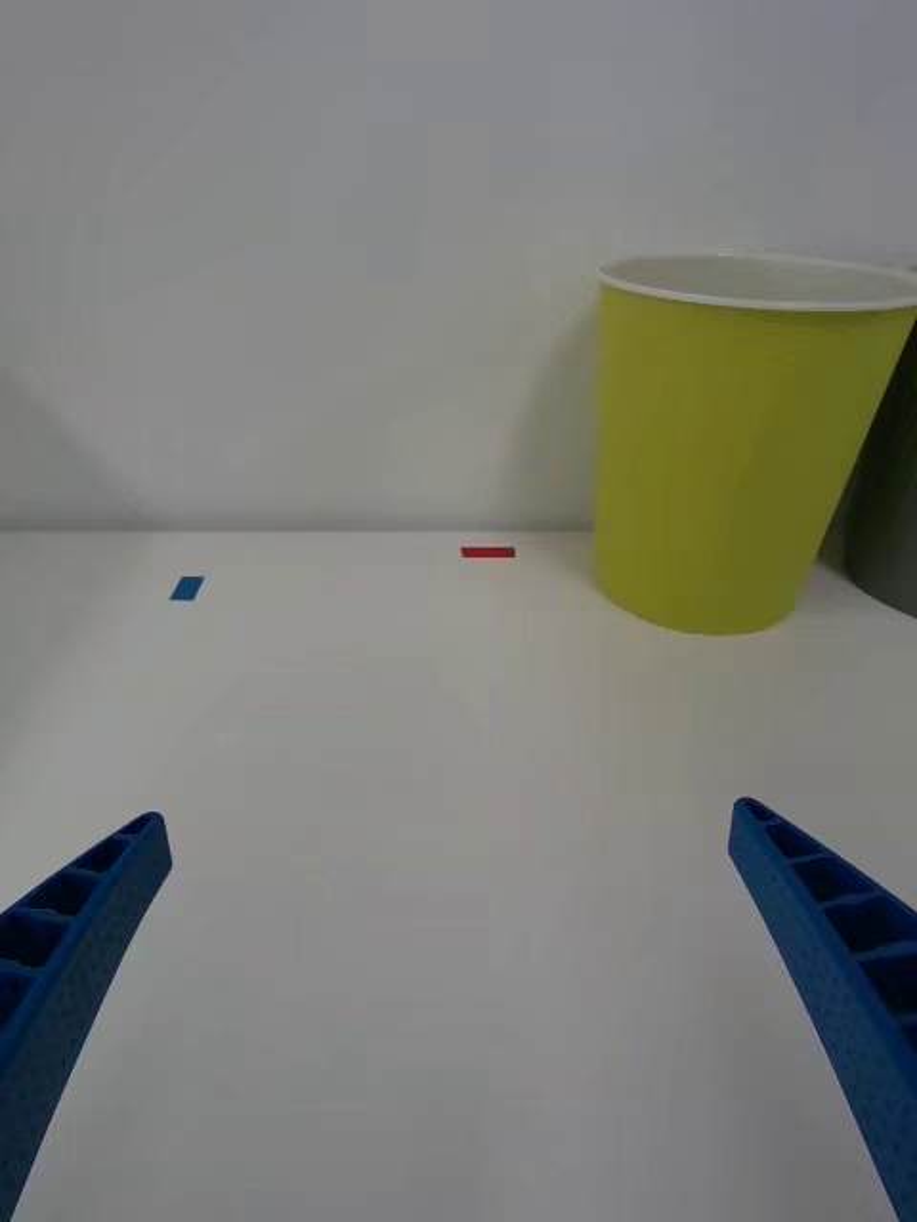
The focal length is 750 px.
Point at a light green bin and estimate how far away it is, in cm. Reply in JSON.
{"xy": [734, 461], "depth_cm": 46.0}
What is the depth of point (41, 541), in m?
0.661
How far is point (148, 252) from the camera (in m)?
0.558
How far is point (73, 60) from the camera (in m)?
0.493
